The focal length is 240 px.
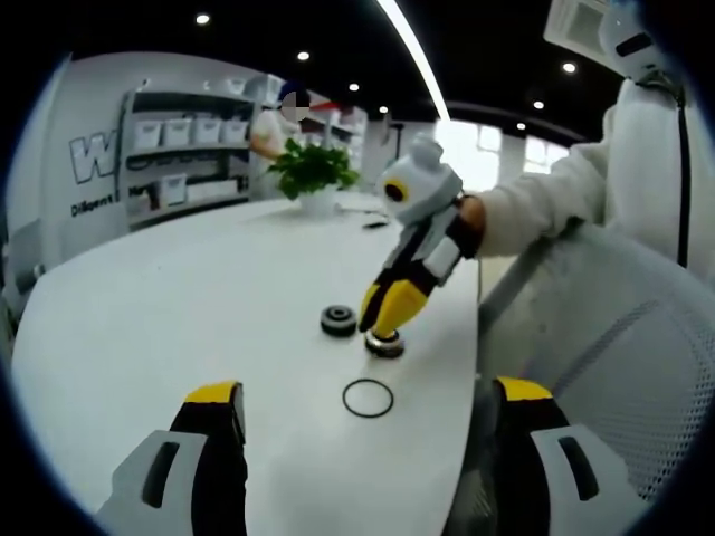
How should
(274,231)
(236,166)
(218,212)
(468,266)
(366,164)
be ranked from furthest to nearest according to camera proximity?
1. (366,164)
2. (236,166)
3. (218,212)
4. (274,231)
5. (468,266)

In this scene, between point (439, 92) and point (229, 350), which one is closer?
point (229, 350)

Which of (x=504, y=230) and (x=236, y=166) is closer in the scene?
(x=504, y=230)

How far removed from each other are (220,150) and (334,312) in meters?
2.582

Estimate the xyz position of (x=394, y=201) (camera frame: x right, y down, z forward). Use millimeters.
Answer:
(32, -76, 239)

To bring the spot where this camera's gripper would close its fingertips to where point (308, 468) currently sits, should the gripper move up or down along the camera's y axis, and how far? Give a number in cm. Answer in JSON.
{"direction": "down", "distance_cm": 7.7}

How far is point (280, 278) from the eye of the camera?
387mm

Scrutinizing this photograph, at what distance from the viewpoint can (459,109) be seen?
4128 mm

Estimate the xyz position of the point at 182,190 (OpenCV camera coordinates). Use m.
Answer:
(-1.752, -0.811, 1.690)

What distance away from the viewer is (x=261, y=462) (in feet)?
0.385

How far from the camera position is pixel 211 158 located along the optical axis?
2.136m

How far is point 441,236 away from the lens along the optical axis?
0.196m

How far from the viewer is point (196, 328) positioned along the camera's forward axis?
0.779 ft

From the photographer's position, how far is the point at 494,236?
239 mm

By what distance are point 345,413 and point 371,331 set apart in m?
0.097

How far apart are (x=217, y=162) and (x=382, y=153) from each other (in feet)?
12.675

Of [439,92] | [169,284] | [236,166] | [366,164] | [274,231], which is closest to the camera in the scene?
[169,284]

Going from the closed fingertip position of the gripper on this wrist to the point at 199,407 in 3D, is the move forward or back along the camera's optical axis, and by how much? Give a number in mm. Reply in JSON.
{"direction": "back", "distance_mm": 49}

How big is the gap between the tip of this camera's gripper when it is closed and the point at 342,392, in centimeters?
9.3

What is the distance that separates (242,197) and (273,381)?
2.754 m

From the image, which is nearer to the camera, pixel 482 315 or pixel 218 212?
pixel 482 315

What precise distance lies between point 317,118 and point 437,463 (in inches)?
149.90

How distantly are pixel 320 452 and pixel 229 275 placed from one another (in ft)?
1.148

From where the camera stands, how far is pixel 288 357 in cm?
22.5

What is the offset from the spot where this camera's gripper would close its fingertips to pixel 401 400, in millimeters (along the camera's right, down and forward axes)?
(30, 53, 73)

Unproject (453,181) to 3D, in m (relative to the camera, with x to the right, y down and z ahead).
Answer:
(0.087, -0.092, 0.210)

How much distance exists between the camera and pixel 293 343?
0.246 meters
